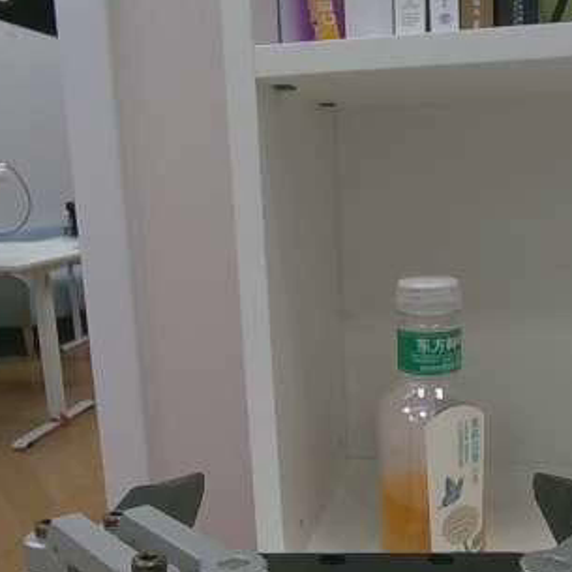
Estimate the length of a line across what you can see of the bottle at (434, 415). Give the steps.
Actual size ≈ 6.7 cm
Opposite edges: (377, 415), (482, 415)
Apparent size = 482 - 377 = 105 px
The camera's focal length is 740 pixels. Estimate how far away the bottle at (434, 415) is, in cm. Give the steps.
Depth = focal length * actual size / apparent size = 740 * 6.7 / 105 = 47.2 cm
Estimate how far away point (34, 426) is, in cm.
306.6
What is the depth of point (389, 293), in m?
0.675
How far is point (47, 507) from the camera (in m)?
2.299
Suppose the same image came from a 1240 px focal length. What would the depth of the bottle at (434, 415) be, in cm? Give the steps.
Depth = focal length * actual size / apparent size = 1240 * 6.7 / 105 = 79.1 cm
